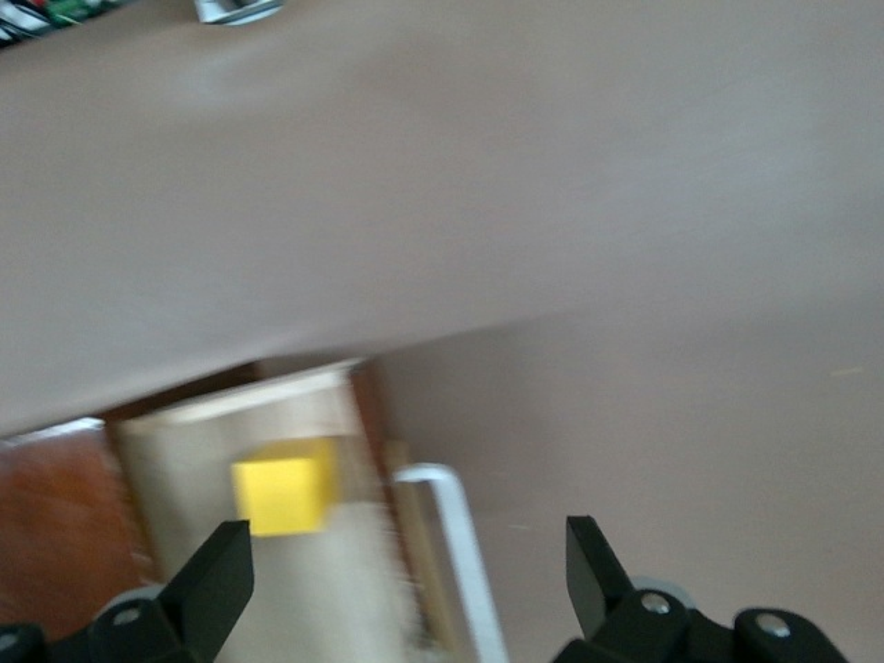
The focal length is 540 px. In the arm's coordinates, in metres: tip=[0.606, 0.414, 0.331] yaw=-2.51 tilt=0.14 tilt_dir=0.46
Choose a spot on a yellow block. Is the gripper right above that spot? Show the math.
Yellow block: at (286, 482)
Going straight down, the gripper lands at: (479, 365)
Error right in the image ≈ -0.114 m
Error up in the image ≈ -0.052 m
Image right, in the arm's axes = (cos(yaw), sin(yaw)) = (cos(-2.51), sin(-2.51)) = (-0.807, -0.590)
Image up, in the arm's axes = (-sin(yaw), cos(yaw)) = (0.590, -0.807)
Move = error right · image right + error up · image up = -0.114 · (-0.807, -0.590) + (-0.052) · (0.590, -0.807) = (0.061, 0.109) m
New position = tip + move = (0.606, 0.414) + (0.061, 0.109) = (0.667, 0.523) m
Distance to move = √(0.061² + 0.109²) = 0.125 m
Lined up (within 0.02 m)? 0.125 ≥ 0.02, so no
